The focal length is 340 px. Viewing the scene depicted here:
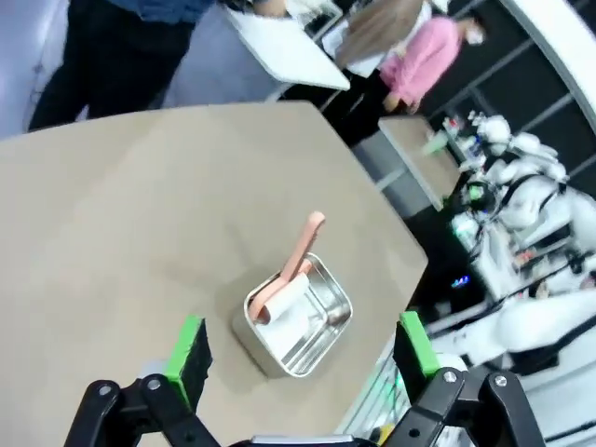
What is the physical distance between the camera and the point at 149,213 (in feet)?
1.423

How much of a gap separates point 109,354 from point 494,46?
449.3 centimetres

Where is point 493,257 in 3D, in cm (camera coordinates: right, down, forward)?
(125.2, 18.4, 191.7)

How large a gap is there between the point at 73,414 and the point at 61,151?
33.4cm

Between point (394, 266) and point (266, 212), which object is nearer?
point (266, 212)

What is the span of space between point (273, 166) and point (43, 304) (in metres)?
0.494

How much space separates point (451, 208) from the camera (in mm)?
1817

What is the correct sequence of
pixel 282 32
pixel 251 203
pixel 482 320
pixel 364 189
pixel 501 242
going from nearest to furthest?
pixel 251 203 → pixel 482 320 → pixel 364 189 → pixel 282 32 → pixel 501 242

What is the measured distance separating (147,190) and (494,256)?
215.8 cm

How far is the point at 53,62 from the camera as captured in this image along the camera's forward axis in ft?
4.367

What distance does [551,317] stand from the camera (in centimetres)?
57.0

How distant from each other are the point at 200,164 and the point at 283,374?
1.169 ft

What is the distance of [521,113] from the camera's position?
3.279 m

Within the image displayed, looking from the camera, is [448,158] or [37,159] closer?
[37,159]

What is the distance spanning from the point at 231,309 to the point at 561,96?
429.9 cm

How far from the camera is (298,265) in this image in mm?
444

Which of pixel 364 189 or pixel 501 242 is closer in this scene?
pixel 364 189

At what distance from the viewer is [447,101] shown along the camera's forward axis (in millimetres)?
3843

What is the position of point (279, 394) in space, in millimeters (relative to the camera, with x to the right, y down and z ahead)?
(-24, 224, 420)

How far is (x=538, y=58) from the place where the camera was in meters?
2.858

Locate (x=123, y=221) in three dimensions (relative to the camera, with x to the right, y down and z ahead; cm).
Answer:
(-22.6, -1.0, 40.0)

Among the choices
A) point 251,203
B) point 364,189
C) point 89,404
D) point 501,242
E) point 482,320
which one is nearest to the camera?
point 89,404

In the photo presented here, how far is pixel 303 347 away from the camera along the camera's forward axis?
19.05 inches
